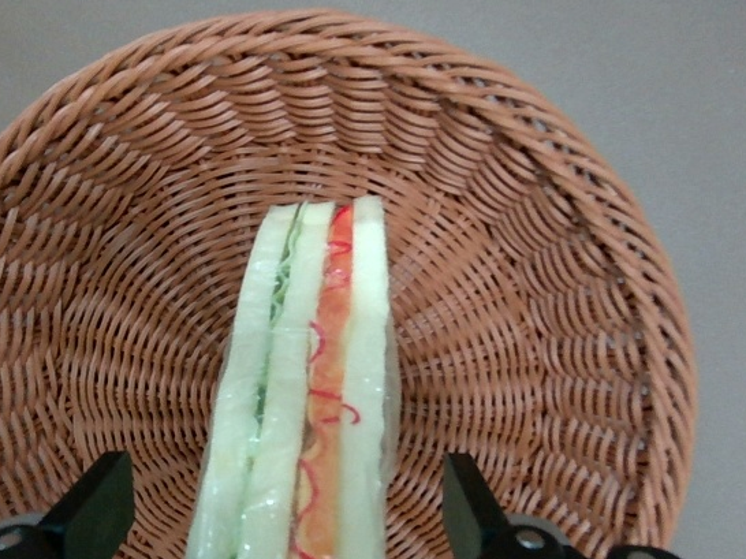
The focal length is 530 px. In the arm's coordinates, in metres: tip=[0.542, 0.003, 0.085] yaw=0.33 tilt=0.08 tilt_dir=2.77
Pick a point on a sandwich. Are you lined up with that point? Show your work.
Sandwich: pixel (301, 409)
Going straight down, the gripper lands at: (292, 461)
Gap right in the picture ≈ 0.005 m
Gap up in the picture ≈ 0.020 m
Picture right, in the arm's axes = (cos(yaw), sin(yaw)) = (cos(0.33), sin(0.33)) = (0.946, 0.324)
Picture up, in the arm's axes = (-sin(yaw), cos(yaw)) = (-0.324, 0.946)
Move = gap right × picture right + gap up × picture up = 0.005 × (0.946, 0.324) + 0.020 × (-0.324, 0.946) = (-0.002, 0.021) m
Goal = tip + move = (0.542, 0.003) + (-0.002, 0.021) = (0.540, 0.024) m
Distance to move = √((-0.002)² + 0.021²) = 0.021 m
Lined up (within 0.02 m)? 0.021 ≥ 0.02, so no
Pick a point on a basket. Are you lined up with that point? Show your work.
Basket: pixel (68, 286)
Going straight down, the gripper lands at: (292, 461)
Gap right in the picture ≈ -0.109 m
Gap up in the picture ≈ 0.047 m
Picture right, in the arm's axes = (cos(yaw), sin(yaw)) = (cos(0.33), sin(0.33)) = (0.946, 0.324)
Picture up, in the arm's axes = (-sin(yaw), cos(yaw)) = (-0.324, 0.946)
Move = gap right × picture right + gap up × picture up = -0.109 × (0.946, 0.324) + 0.047 × (-0.324, 0.946) = (-0.118, 0.009) m
Goal = tip + move = (0.542, 0.003) + (-0.118, 0.009) = (0.424, 0.012) m
Distance to move = √((-0.118)² + 0.009²) = 0.118 m
Lined up (within 0.02 m)? 0.118 ≥ 0.02, so no
